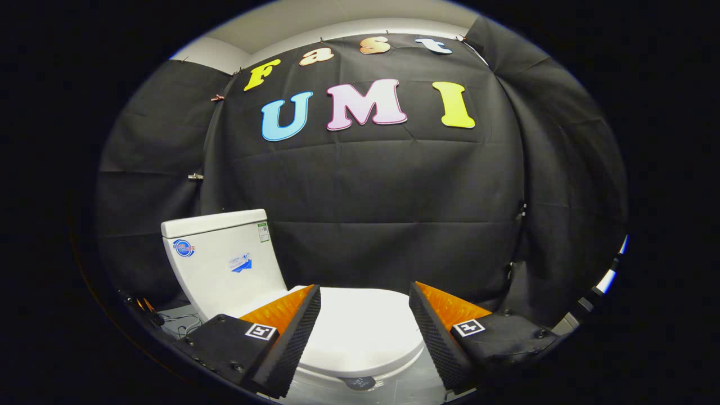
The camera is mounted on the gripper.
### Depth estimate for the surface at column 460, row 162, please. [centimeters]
66.3 cm.

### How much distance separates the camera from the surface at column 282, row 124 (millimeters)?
782 mm.

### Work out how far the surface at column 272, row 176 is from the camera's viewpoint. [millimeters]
823 mm.

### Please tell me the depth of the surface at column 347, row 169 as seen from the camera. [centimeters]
75.5 cm.

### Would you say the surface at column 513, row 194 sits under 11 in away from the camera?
No.

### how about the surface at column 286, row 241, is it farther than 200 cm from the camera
No.

